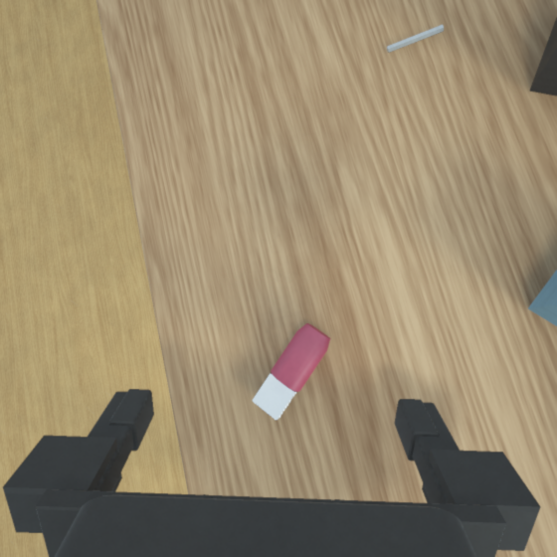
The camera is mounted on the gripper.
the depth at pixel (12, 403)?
1.004 m

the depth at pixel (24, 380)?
1.004 m

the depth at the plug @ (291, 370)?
0.193 m

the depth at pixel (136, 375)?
0.923 m

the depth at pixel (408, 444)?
0.139 m

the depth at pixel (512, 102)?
0.197 m

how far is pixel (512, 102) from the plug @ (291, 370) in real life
0.177 m

